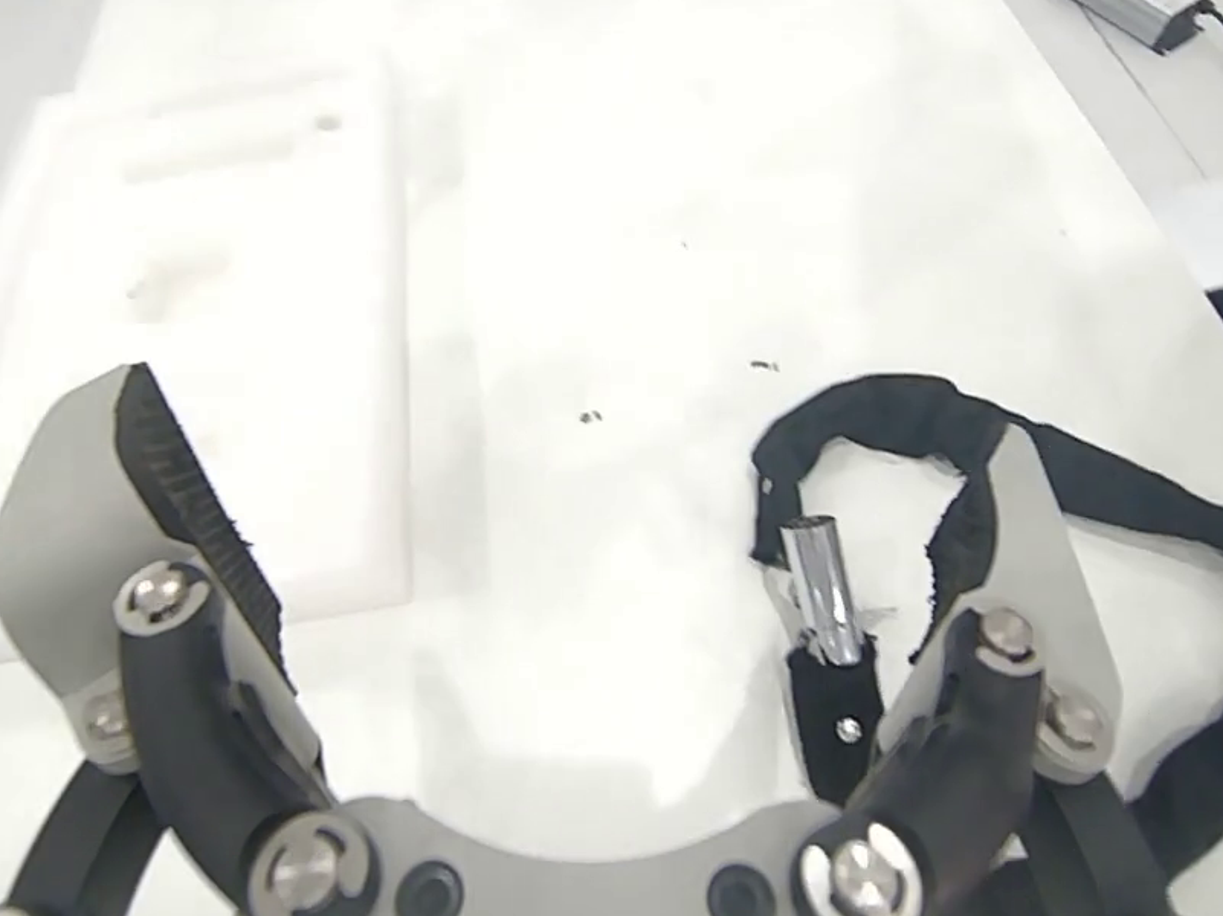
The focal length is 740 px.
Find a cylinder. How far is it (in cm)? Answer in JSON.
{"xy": [817, 594], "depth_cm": 24.6}
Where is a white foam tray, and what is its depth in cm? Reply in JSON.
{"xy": [332, 481], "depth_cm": 27.7}
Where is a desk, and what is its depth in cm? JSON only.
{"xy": [646, 103], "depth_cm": 42.2}
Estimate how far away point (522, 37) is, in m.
0.460
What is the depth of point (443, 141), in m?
0.418
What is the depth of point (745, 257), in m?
0.360
